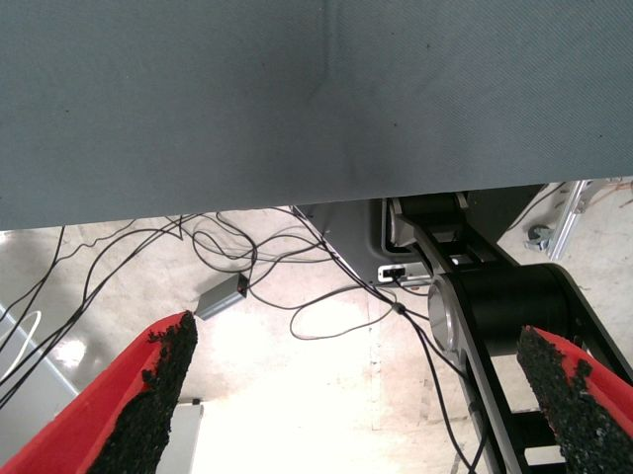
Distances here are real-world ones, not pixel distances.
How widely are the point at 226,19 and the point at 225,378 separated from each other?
182.2 centimetres

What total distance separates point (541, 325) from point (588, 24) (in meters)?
0.41

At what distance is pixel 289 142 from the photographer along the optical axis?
7.66 inches

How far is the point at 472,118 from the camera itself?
0.19 metres

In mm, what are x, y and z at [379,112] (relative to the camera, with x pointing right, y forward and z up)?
(27, 188, 63)

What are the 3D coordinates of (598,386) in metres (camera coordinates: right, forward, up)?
(0.054, 0.075, -0.029)

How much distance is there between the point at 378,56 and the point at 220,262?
1260mm

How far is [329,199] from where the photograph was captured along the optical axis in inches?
8.51

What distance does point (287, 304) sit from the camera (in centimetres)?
149.9

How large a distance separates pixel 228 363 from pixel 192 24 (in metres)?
1.72

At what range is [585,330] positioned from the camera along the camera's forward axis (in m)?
0.46

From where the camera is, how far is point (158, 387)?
7.5cm

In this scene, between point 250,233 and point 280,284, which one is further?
point 280,284

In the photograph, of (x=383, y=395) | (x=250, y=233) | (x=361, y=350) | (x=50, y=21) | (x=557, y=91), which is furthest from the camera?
(x=383, y=395)

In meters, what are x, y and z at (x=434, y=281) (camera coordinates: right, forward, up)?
(0.161, 0.555, -0.059)

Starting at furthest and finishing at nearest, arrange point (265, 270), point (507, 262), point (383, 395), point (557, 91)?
1. point (383, 395)
2. point (265, 270)
3. point (507, 262)
4. point (557, 91)

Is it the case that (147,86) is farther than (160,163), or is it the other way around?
(160,163)

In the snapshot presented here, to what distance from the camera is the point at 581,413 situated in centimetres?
7.4

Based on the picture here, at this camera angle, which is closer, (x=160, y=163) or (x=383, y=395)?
(x=160, y=163)

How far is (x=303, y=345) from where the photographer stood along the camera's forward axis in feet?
5.42

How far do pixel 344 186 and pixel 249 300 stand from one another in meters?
1.32

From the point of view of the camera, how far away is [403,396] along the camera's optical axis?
1940 mm

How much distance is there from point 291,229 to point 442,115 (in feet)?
3.65
